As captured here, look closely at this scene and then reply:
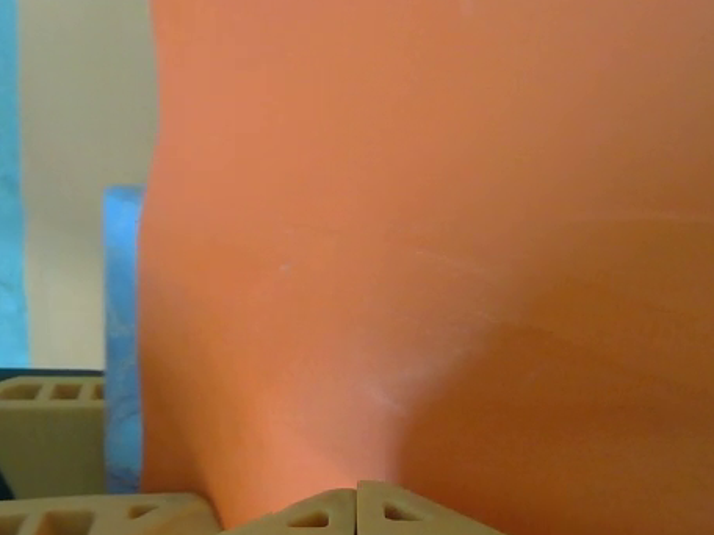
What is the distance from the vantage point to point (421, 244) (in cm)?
8.8

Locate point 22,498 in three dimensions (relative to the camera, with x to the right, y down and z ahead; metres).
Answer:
(-0.093, 0.065, 0.168)

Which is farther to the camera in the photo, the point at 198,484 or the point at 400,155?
the point at 198,484

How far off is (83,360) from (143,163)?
0.382 ft

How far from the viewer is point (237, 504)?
125mm

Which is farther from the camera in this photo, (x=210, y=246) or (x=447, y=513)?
(x=210, y=246)

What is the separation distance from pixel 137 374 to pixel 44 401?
0.048 metres

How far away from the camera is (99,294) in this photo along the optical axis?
28.8cm

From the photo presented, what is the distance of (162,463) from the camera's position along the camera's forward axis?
136 millimetres

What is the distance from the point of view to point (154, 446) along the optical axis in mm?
136

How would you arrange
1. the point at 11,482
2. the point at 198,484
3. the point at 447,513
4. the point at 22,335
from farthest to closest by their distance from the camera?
the point at 22,335 → the point at 11,482 → the point at 198,484 → the point at 447,513

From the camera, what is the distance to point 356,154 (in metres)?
0.093

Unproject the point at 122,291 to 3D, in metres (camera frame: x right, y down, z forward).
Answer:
(-0.051, 0.005, 0.134)

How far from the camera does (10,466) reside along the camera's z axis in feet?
0.543

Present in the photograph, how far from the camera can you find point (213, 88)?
109mm

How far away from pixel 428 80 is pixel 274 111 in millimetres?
28

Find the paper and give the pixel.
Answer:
(519, 201)

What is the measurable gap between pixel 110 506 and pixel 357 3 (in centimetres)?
10.7
